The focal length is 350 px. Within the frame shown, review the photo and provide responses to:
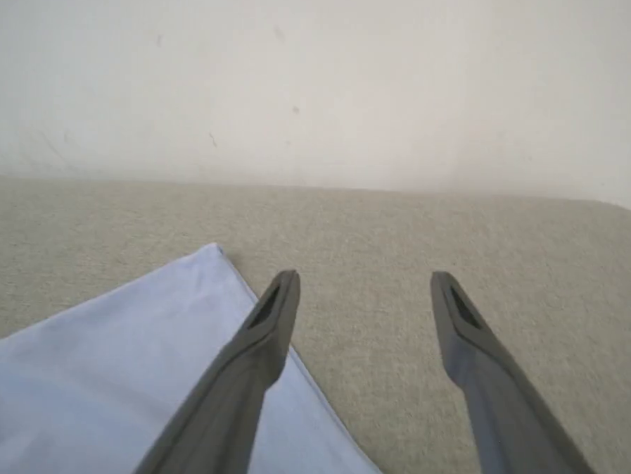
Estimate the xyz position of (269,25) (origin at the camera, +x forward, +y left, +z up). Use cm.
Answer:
(39.0, 5.0, 23.3)

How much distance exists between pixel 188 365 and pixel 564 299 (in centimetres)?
28.6

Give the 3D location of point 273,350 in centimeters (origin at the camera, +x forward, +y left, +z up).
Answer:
(8.8, 1.0, -2.8)

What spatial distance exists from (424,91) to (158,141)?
374mm

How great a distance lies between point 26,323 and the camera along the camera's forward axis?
0.913 feet

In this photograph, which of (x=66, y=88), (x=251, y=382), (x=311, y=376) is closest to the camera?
(x=251, y=382)

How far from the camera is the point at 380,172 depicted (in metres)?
0.492

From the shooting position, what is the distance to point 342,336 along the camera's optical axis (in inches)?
9.61

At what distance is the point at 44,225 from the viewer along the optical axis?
38.2cm

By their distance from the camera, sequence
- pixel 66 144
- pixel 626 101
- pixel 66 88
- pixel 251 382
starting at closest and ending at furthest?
pixel 251 382 → pixel 626 101 → pixel 66 88 → pixel 66 144

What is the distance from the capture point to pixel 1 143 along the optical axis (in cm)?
58.8

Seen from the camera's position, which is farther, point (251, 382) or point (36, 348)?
point (36, 348)

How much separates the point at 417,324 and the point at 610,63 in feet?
1.217

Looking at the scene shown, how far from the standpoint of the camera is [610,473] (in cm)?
16.7

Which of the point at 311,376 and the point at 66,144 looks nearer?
the point at 311,376

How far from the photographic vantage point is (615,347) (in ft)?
0.733

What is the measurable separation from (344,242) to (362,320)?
9.1cm

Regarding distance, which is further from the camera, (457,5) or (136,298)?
(457,5)

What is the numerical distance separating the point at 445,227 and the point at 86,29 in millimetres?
473

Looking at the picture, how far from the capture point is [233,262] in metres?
0.313

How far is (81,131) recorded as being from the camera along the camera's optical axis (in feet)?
1.783

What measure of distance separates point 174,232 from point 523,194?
1.482 ft

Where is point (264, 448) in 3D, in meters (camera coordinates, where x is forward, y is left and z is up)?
(0.197, 0.028, -0.116)
